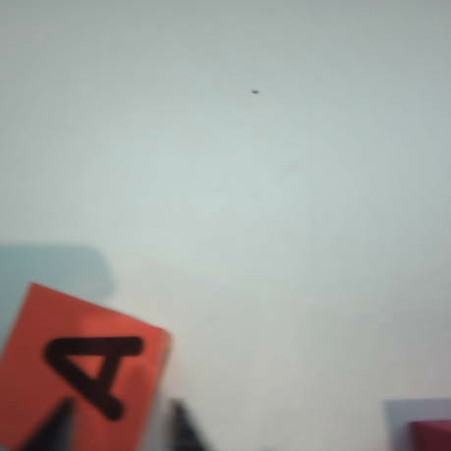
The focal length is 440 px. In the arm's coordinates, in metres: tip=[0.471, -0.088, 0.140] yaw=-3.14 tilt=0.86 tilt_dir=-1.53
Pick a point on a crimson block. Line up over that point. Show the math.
Crimson block: pixel (441, 443)
Where the gripper would land: (140, 412)
Gap right in the image ≈ 0.106 m
Gap up in the image ≈ -0.008 m
Image right, in the arm's axes = (cos(yaw), sin(yaw)) = (cos(-3.14), sin(-3.14)) = (-1.000, -0.002)
Image up, in the arm's axes = (-sin(yaw), cos(yaw)) = (0.002, -1.000)
Move = gap right × image right + gap up × image up = 0.106 × (-1.000, -0.002) + (-0.008) × (0.002, -1.000) = (-0.106, 0.008) m
Target = tip + move = (0.471, -0.088) + (-0.106, 0.008) = (0.365, -0.080) m
Length of the move = √((-0.106)² + 0.008²) = 0.106 m
Lined up before moving (within 0.02 m)? 0.106 ≥ 0.02, so no
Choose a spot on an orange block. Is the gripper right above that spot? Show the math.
Orange block: pixel (70, 383)
Where the gripper would land: (140, 412)
Gap right in the image ≈ -0.022 m
Gap up in the image ≈ 0.008 m
Image right, in the arm's axes = (cos(yaw), sin(yaw)) = (cos(-3.14), sin(-3.14)) = (-1.000, -0.002)
Image up, in the arm's axes = (-sin(yaw), cos(yaw)) = (0.002, -1.000)
Move = gap right × image right + gap up × image up = -0.022 × (-1.000, -0.002) + 0.008 × (0.002, -1.000) = (0.022, -0.008) m
Target = tip + move = (0.471, -0.088) + (0.022, -0.008) = (0.493, -0.096) m
Length of the move = √(0.022² + (-0.008)²) = 0.023 m
Lined up (within 0.02 m)? 0.023 ≥ 0.02, so no
